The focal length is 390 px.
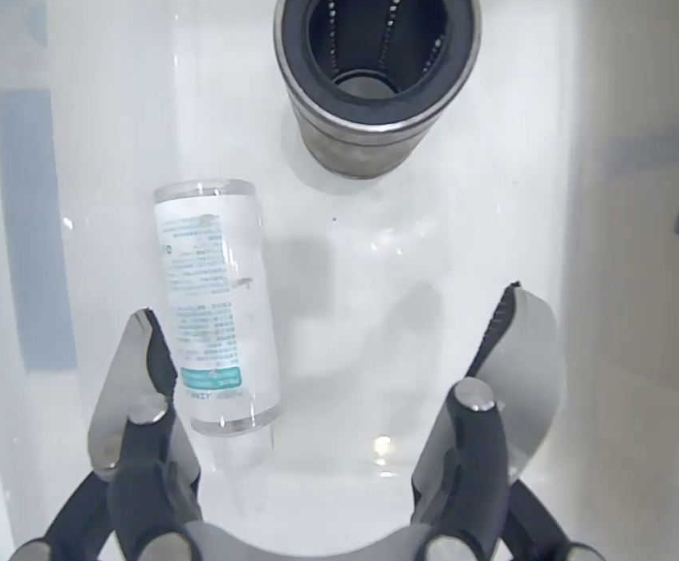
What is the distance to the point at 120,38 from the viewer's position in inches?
6.25

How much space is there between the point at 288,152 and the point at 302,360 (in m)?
0.091

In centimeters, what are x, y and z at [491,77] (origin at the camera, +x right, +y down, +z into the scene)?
(6.2, -8.4, 16.0)

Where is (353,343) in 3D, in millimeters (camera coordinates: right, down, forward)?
(6, 28, 173)

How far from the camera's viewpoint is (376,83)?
6.24 inches

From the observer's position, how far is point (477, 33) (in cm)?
9.1

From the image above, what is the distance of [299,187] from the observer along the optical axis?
166 millimetres

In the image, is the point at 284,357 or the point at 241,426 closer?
the point at 241,426

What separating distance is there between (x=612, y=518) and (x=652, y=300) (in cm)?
8.8

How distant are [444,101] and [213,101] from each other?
0.359 ft

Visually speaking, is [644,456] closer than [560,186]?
Yes

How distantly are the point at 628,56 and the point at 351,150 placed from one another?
0.109 meters

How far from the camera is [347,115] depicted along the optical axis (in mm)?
94

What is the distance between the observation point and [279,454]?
17.9 centimetres

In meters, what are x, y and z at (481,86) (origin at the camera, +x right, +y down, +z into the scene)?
(0.058, -0.080, 0.160)

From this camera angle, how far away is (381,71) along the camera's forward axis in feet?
0.491

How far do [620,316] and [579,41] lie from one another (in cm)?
11.1

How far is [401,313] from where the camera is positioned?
6.74 inches

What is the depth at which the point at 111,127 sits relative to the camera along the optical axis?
0.532 feet

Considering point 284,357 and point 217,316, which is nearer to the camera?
point 217,316

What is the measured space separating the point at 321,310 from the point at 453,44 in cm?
11.1
